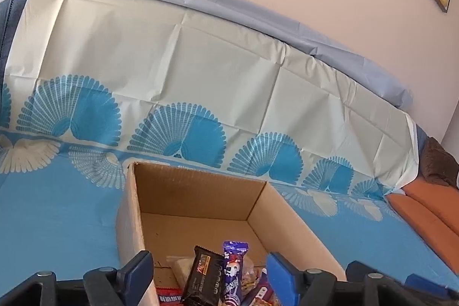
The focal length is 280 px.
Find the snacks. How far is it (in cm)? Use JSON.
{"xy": [217, 291], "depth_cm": 35.4}
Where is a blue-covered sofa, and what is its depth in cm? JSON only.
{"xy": [31, 224], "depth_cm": 41.0}
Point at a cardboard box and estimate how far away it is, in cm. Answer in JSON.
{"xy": [259, 207], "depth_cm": 57.7}
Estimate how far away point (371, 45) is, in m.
0.98
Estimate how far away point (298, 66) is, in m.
0.79
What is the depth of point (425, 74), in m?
1.18
